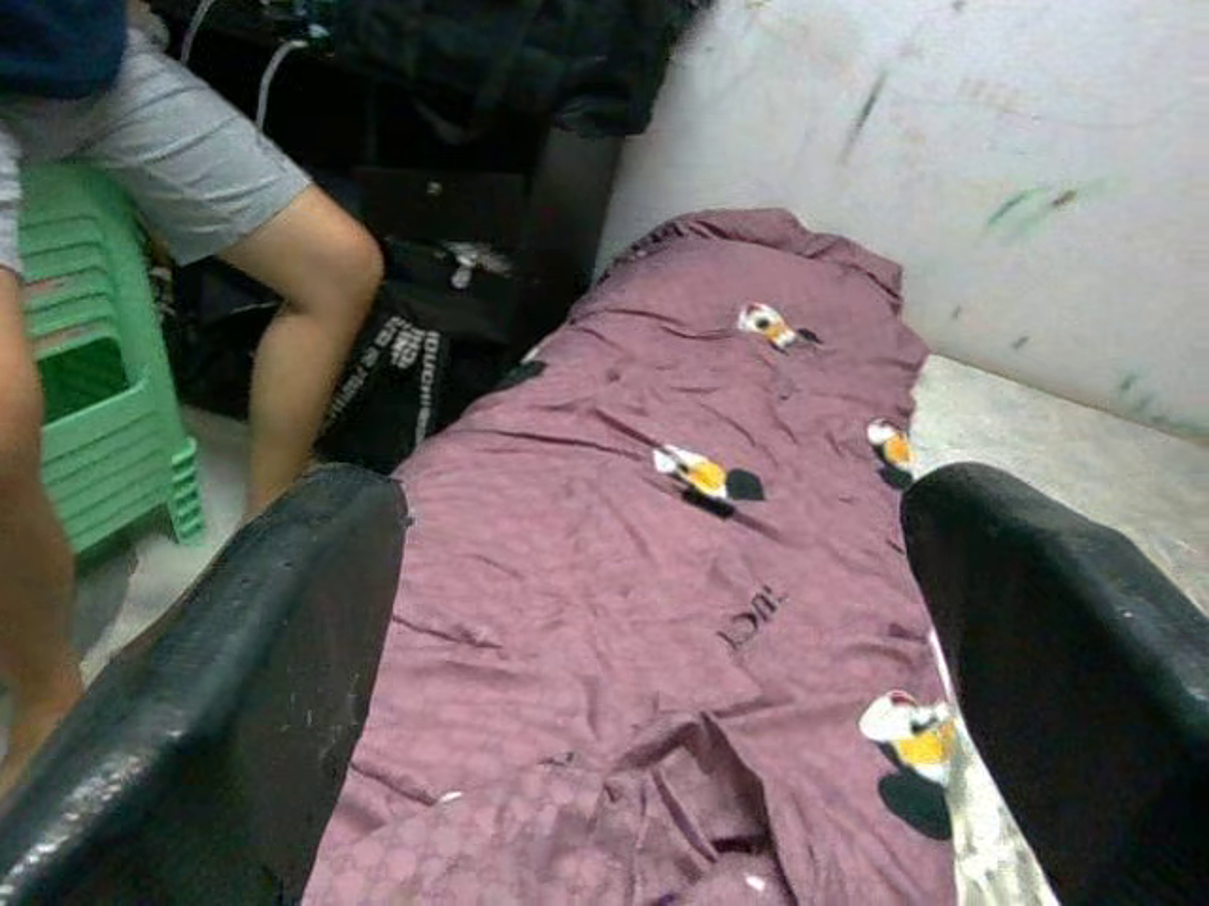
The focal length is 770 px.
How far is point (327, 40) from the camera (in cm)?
117.6
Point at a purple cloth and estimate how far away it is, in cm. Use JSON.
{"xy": [628, 678], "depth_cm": 56.0}
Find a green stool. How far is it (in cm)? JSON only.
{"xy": [119, 453], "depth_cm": 94.8}
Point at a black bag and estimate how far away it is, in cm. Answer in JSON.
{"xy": [580, 65], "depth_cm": 103.2}
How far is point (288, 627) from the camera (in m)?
0.065
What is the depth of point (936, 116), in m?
1.253
